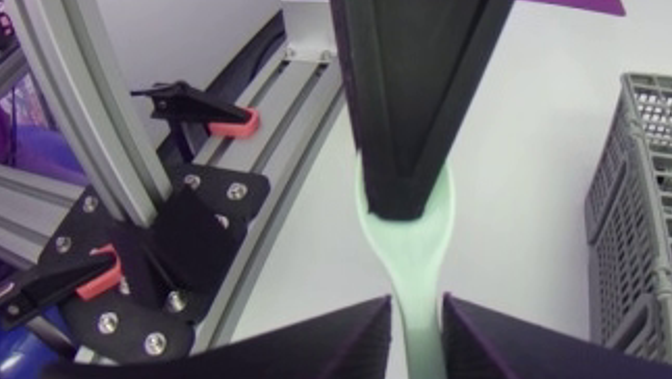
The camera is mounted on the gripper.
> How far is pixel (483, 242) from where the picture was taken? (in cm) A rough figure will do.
32 cm
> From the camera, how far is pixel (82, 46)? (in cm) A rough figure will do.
18 cm
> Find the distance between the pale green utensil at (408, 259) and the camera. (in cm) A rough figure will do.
11 cm
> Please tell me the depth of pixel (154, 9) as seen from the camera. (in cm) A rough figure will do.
153 cm
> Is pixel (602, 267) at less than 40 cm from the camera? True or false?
true
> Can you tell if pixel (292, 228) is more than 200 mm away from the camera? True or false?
true
